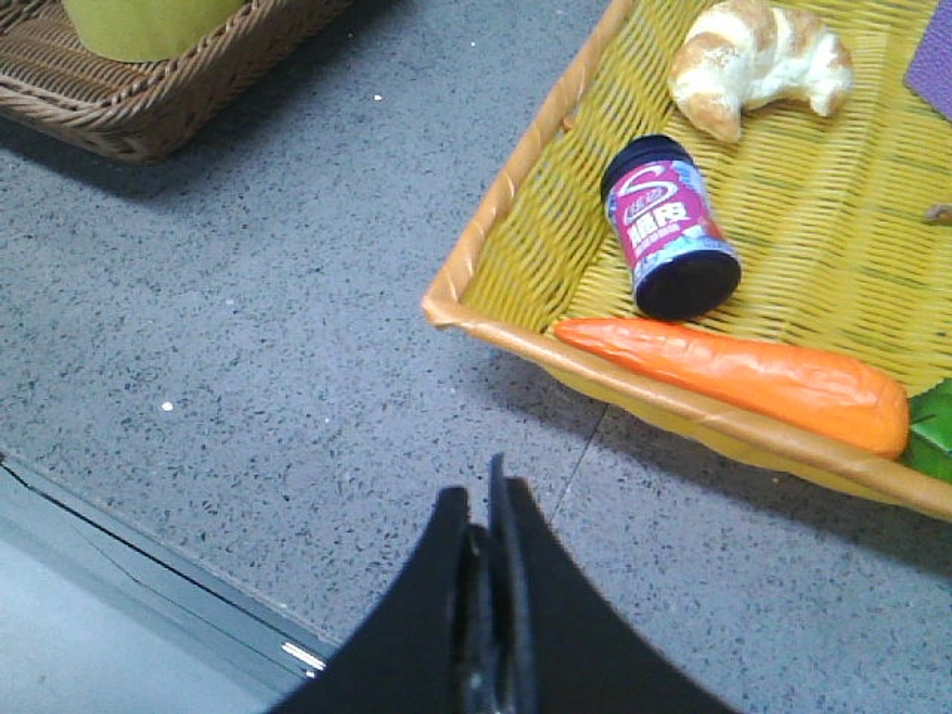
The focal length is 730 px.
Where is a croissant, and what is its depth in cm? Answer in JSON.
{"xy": [759, 60], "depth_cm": 40.9}
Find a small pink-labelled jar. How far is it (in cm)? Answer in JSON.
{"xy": [670, 232], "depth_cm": 32.1}
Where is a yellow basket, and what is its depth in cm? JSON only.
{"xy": [512, 238], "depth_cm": 32.3}
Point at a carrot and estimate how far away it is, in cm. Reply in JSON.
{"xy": [738, 374], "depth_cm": 29.3}
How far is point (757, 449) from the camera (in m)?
0.262
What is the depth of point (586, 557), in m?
0.291
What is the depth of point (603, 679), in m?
0.065
